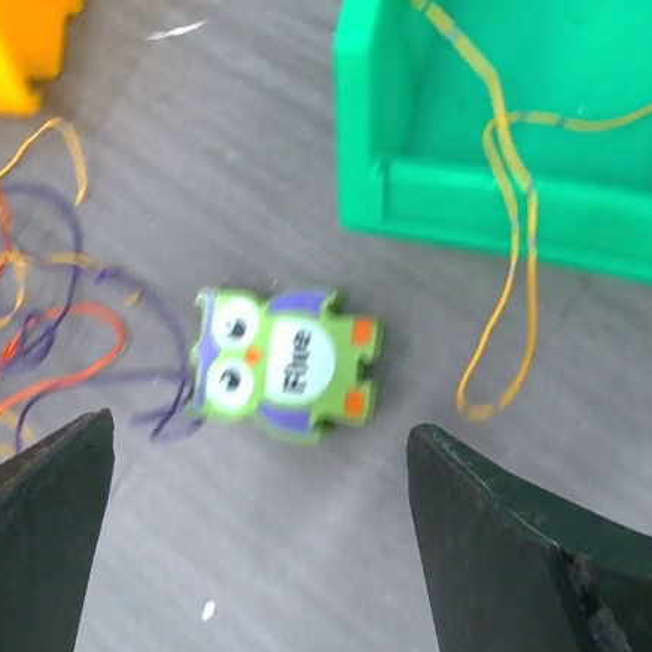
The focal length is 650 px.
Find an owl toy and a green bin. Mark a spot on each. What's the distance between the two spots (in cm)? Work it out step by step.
Owl toy: at (286, 353), depth ≈ 23.3 cm
Green bin: at (579, 55), depth ≈ 22.1 cm
Difference in the image plane ≈ 14.5 cm
Depth difference = 23.3 − 22.1 = 1.2 cm
Total distance = √(difference in the image plane² + depth difference²) = √(14.5² + 1.2²) = 14.5 cm
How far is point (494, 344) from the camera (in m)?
0.230
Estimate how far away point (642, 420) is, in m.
0.215
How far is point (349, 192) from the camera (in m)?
0.205
